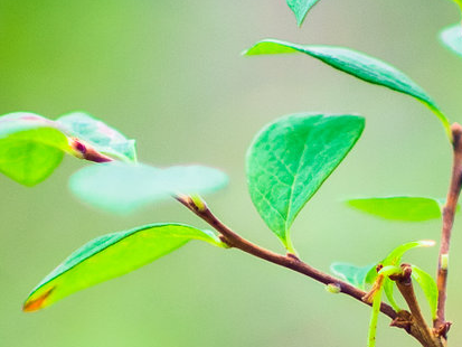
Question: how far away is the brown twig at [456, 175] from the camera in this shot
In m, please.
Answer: 0.094

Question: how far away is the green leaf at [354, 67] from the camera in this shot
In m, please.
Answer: 0.091

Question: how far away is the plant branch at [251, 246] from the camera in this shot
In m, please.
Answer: 0.089

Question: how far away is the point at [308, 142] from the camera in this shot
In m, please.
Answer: 0.095

